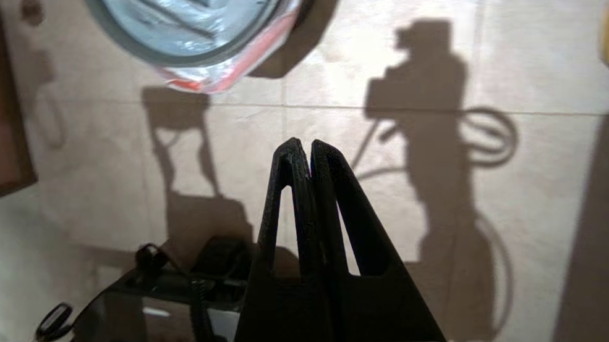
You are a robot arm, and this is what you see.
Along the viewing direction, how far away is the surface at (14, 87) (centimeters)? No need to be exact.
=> Approx. 83 centimetres
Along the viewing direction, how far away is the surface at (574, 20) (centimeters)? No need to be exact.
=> Approx. 57 centimetres
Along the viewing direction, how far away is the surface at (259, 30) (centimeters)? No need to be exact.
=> Approx. 41 centimetres
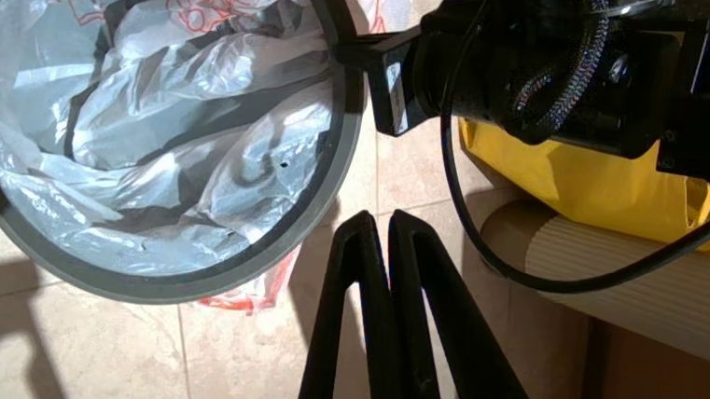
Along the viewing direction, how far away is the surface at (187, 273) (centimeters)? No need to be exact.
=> Approx. 41 centimetres
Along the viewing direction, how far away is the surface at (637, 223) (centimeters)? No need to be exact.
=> Approx. 80 centimetres
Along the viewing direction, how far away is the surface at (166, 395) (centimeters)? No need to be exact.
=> Approx. 73 centimetres
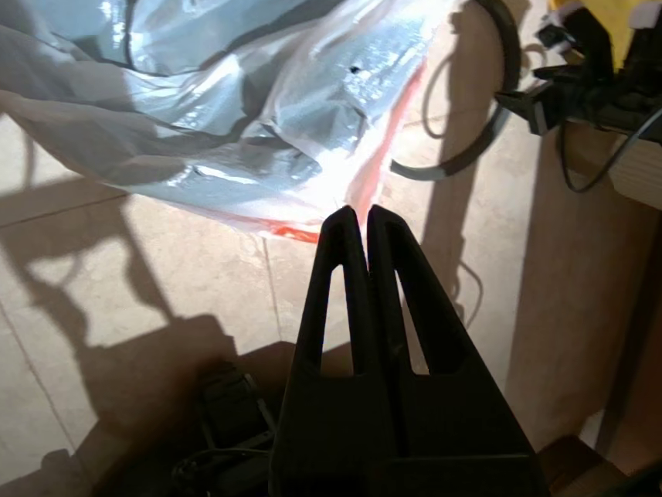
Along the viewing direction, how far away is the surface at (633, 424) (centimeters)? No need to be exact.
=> Approx. 124 centimetres
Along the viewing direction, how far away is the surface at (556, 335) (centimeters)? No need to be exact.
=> Approx. 108 centimetres
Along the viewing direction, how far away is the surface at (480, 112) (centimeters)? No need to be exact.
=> Approx. 74 centimetres
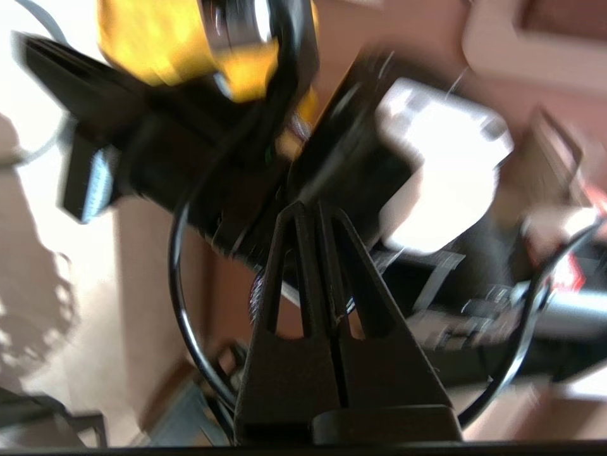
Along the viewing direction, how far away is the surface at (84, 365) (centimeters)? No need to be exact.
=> Approx. 92 centimetres
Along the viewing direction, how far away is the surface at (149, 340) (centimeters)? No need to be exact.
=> Approx. 116 centimetres
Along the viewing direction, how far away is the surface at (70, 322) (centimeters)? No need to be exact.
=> Approx. 84 centimetres
